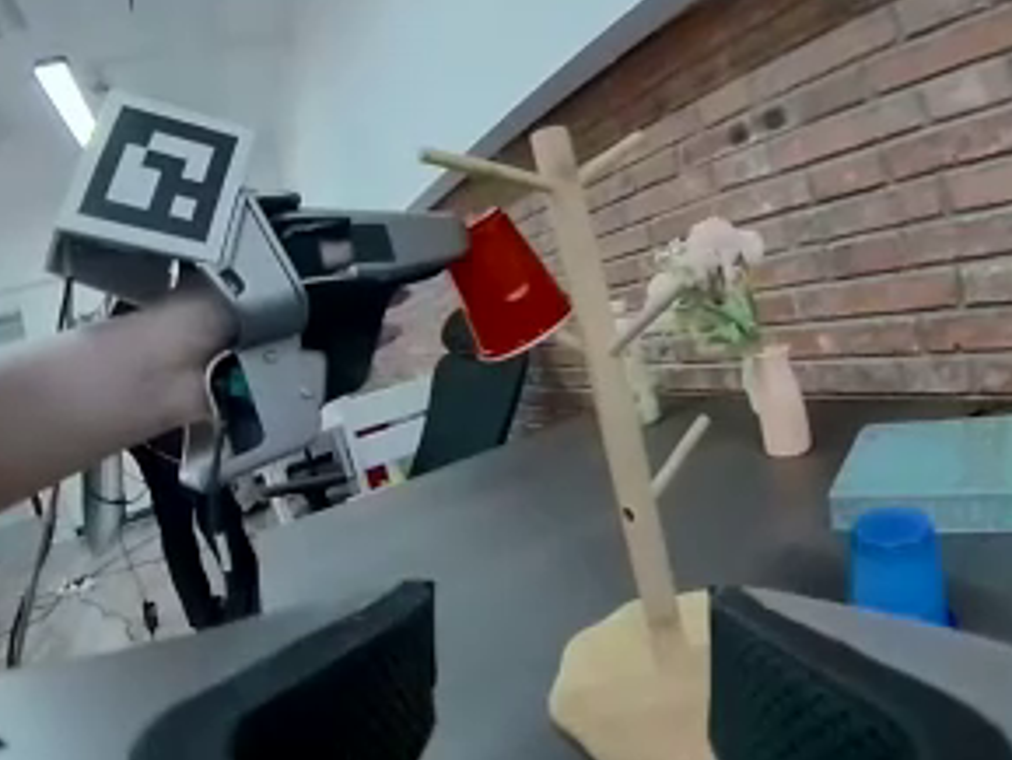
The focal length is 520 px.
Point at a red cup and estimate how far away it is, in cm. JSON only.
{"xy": [509, 285], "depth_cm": 30.5}
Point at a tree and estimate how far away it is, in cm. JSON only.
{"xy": [625, 502], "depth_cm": 28.6}
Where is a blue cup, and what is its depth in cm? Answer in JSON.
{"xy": [898, 565], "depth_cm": 24.8}
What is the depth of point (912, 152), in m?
0.599
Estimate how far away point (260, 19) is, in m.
2.870
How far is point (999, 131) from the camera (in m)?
0.499
